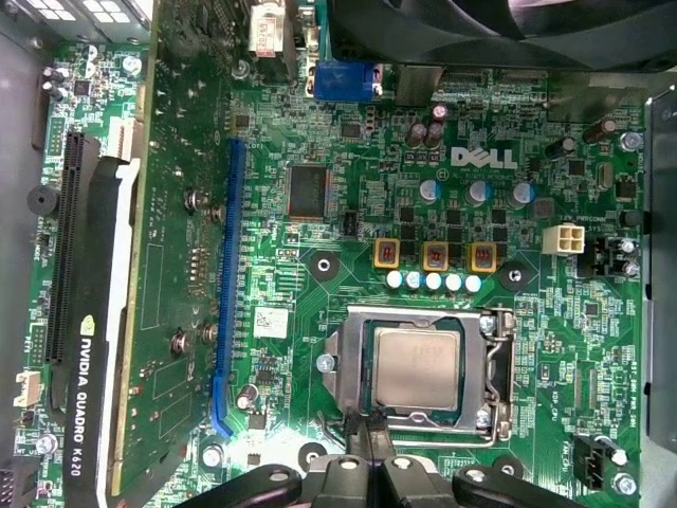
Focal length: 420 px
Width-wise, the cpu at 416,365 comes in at 3.1 centimetres.
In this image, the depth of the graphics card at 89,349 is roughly 9.6 centimetres.
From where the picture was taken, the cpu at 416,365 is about 15.7 centimetres away.
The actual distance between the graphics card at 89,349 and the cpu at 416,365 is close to 10.8 centimetres.
